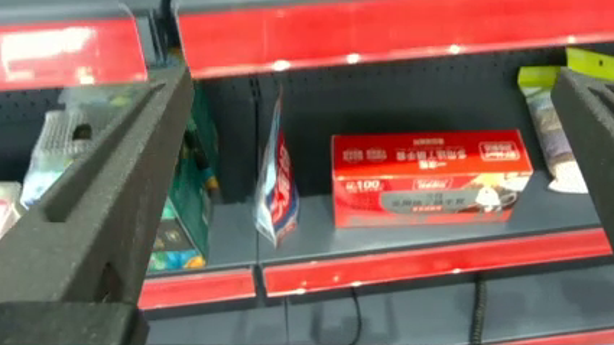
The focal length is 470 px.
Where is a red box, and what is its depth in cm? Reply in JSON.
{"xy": [428, 181], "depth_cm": 56.7}
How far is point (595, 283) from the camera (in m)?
0.968
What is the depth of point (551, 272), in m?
0.976
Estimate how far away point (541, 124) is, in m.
0.733
